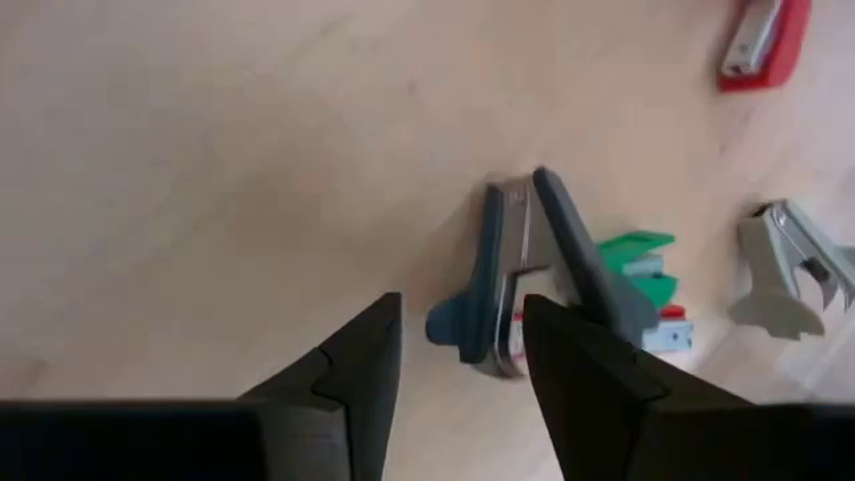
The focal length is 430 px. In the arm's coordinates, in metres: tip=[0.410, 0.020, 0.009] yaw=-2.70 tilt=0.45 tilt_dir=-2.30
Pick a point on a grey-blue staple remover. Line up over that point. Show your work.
Grey-blue staple remover: pixel (516, 274)
Going straight down, the gripper lands at: (433, 291)
Gap right in the image: about 0.017 m
Gap up in the image: about 0.008 m
Image right, in the arm's axes = (cos(yaw), sin(yaw)) = (cos(-2.70), sin(-2.70)) = (-0.904, -0.427)
Image up, in the arm's axes = (-sin(yaw), cos(yaw)) = (0.427, -0.904)
Move = gap right * image right + gap up * image up = 0.017 * (-0.904, -0.427) + 0.008 * (0.427, -0.904) = (-0.012, -0.014) m
New position = tip + move = (0.410, 0.020) + (-0.012, -0.014) = (0.398, 0.006) m
Distance to move = sqrt((-0.012)^2 + (-0.014)^2) = 0.018 m
Lined up already (within 0.02 m)? 0.018 < 0.02, so yes
